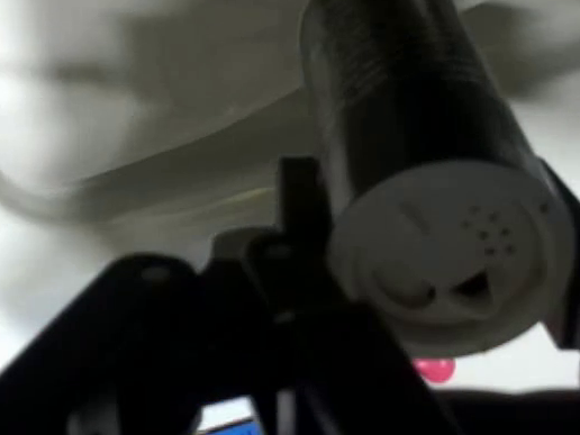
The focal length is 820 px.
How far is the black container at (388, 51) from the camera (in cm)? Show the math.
Actual span ≈ 3.5 cm
Opposite edges: (309, 101), (484, 64)
Span in the image = √((484 - 309)² + (101 - 64)²) = 179 px
Distance = focal length · actual span / span in the image = 820 · 3.5 / 179 = 16.0 cm
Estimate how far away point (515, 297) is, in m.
0.133
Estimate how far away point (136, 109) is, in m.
0.324
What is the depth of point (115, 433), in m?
0.100
